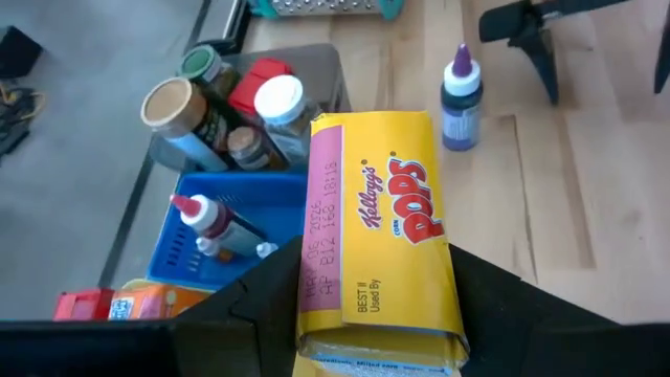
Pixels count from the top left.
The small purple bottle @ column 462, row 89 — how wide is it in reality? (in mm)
32 mm
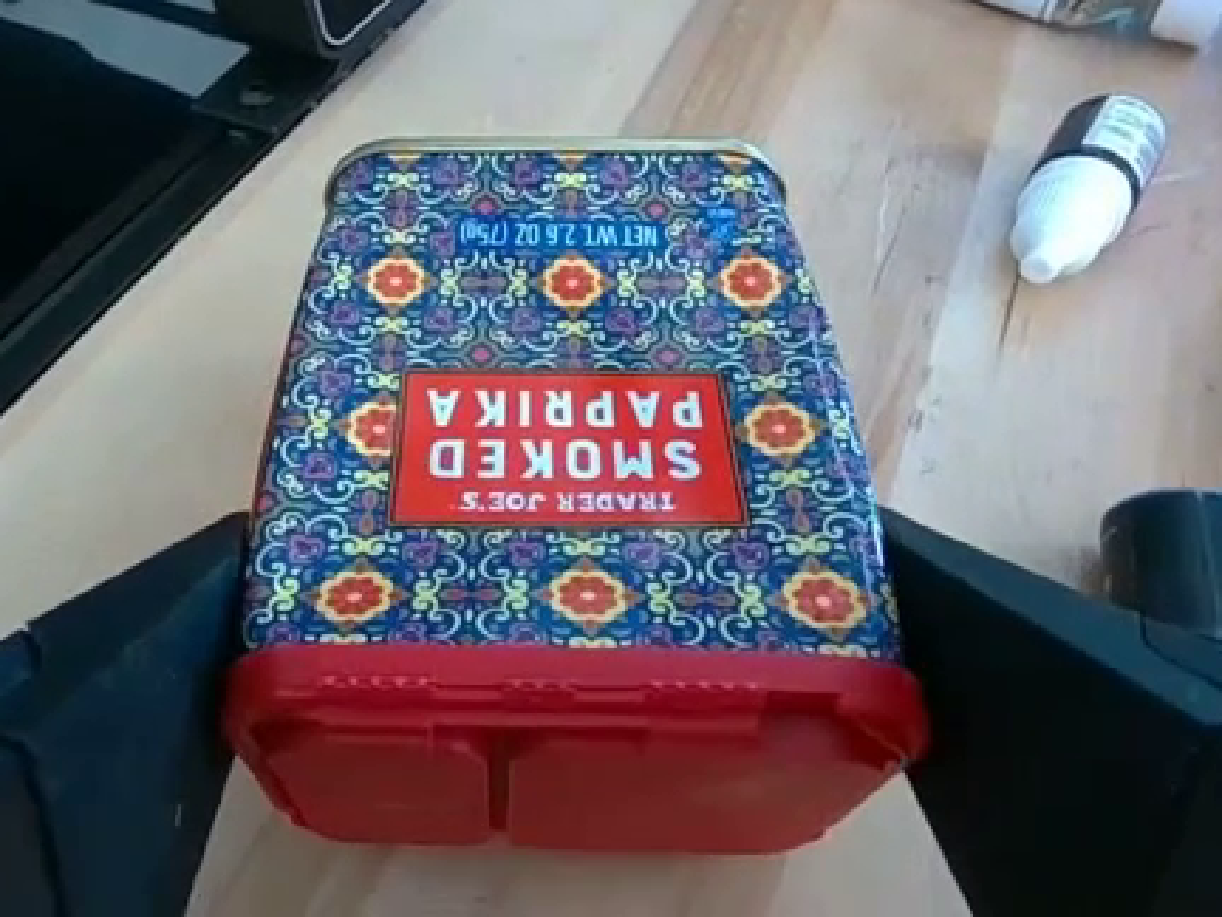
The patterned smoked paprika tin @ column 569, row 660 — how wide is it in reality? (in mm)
63 mm
